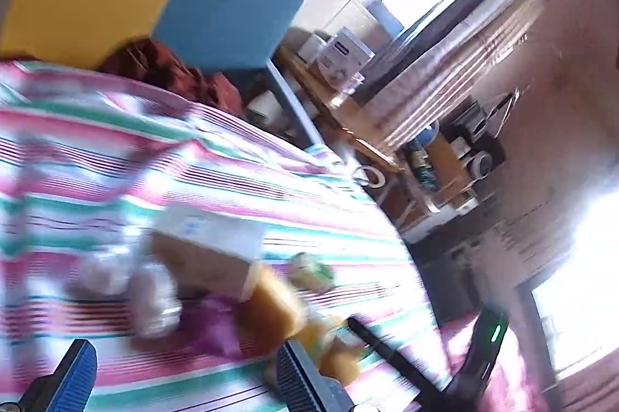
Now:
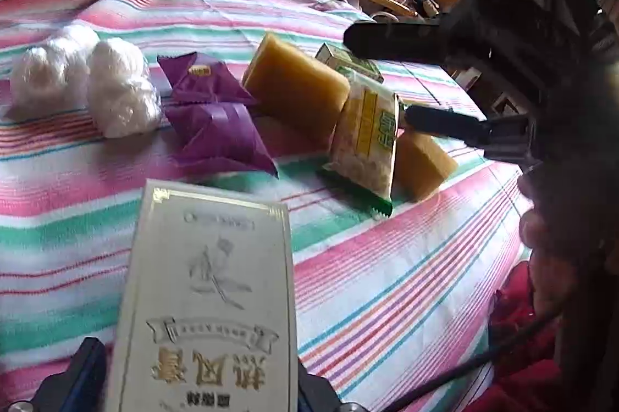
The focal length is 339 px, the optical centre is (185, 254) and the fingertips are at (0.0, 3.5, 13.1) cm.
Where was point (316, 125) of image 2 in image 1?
[270, 340]
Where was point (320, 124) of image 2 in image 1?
[273, 340]
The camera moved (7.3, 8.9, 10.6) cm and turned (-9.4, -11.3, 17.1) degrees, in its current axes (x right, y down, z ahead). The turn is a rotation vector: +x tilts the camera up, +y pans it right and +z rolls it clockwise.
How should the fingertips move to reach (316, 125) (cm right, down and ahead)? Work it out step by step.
In image 1: (270, 340)
Lens distortion: too large to triangulate
Estimated depth ≈ 22.0 cm
Right of the camera ≈ 9.5 cm
Down from the camera ≈ -9.4 cm
From the fingertips = (right, down, depth) - fingertips = (9.5, -9.4, 22.0) - (0.0, 3.5, 13.1) = (9.5, -12.9, 8.9) cm
Is that point where the fingertips would close? no
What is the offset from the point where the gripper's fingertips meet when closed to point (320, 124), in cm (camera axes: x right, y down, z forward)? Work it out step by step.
In image 1: (273, 340)
Lens distortion: too large to triangulate
Estimated depth ≈ 21.8 cm
Right of the camera ≈ 9.7 cm
Down from the camera ≈ -9.3 cm
From the fingertips = (right, down, depth) - fingertips = (9.7, -9.3, 21.8) - (0.0, 3.5, 13.1) = (9.7, -12.8, 8.7) cm
Is that point where the fingertips would close? no
